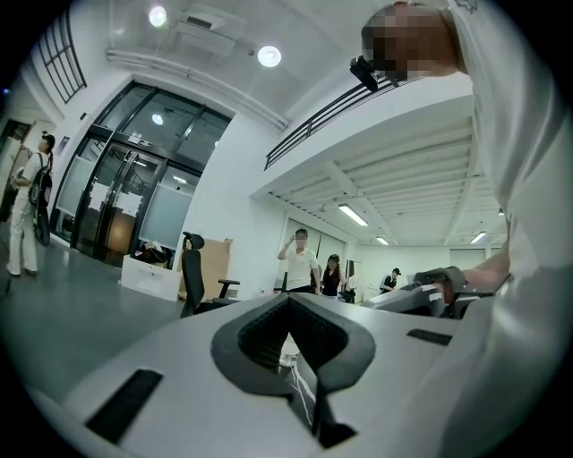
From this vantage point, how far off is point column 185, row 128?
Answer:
Approximately 2.52 m.
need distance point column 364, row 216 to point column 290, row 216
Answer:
Approximately 2.05 m.
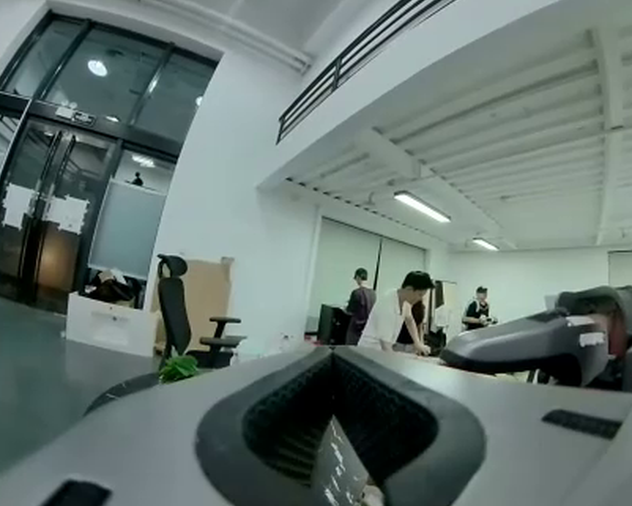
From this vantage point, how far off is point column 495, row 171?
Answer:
Approximately 2.25 m.
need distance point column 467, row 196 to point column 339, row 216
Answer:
Approximately 2.23 m.
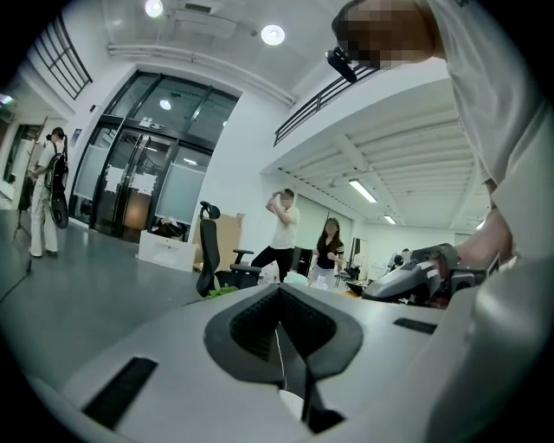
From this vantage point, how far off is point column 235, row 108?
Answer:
Approximately 2.69 m.
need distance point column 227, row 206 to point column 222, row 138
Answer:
Approximately 1.61 m.
